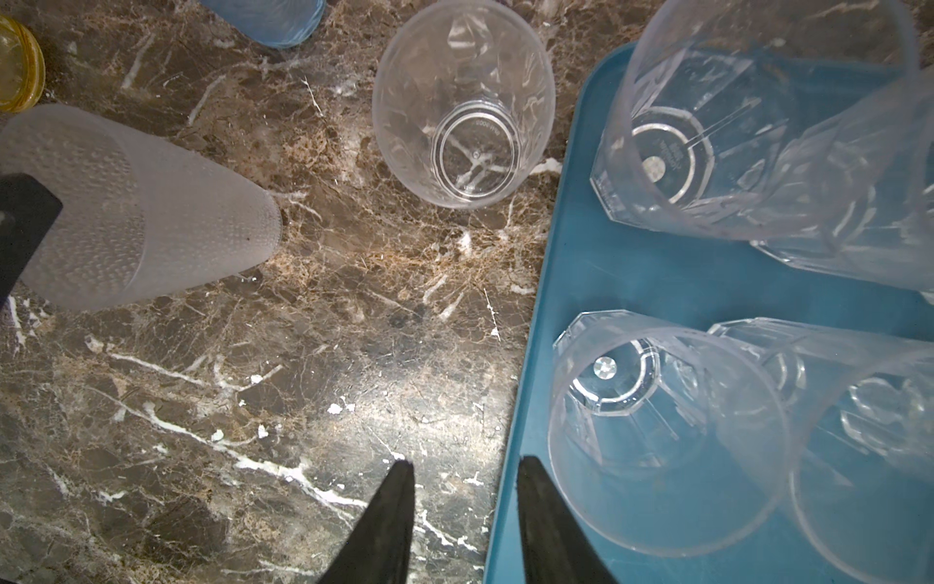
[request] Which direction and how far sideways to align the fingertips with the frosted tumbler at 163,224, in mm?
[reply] left by 126 mm
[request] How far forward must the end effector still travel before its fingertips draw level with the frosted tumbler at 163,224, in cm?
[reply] 7 cm
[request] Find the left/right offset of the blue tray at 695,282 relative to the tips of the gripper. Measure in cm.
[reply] right by 14 cm
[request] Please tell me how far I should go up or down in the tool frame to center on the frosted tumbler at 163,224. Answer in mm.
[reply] up by 50 mm
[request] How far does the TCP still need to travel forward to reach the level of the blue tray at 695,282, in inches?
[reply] 5 in
